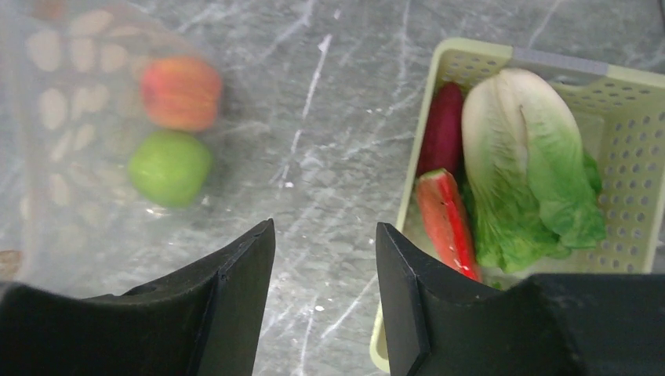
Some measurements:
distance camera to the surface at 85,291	0.403 m.
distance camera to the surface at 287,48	0.390 m.
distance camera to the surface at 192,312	0.067 m.
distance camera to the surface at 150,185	0.328 m.
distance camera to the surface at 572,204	0.264 m.
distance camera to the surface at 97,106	0.406 m.
